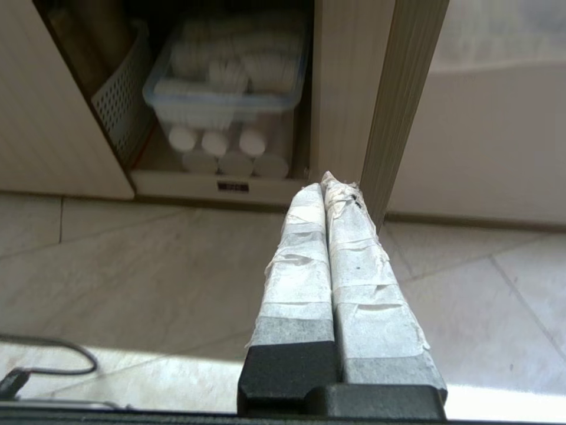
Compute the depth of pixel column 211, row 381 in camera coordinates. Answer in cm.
It's roughly 69.1 centimetres from the lens.
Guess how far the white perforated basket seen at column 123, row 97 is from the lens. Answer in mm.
855 millimetres, roughly.
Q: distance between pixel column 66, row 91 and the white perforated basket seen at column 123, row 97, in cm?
They're about 19.7 centimetres apart.
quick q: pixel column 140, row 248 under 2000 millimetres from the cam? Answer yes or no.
yes
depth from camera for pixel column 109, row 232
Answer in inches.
About 35.8 inches.
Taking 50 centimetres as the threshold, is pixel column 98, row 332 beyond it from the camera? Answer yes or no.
yes
